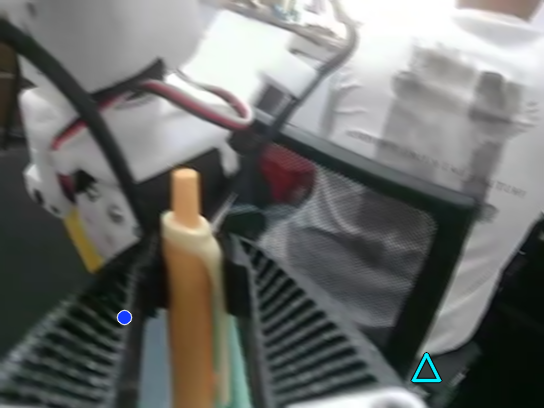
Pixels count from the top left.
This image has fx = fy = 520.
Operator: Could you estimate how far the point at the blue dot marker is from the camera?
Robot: 10.1 cm
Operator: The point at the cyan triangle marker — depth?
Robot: 80.0 cm
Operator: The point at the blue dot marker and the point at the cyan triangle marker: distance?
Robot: 77.5 cm
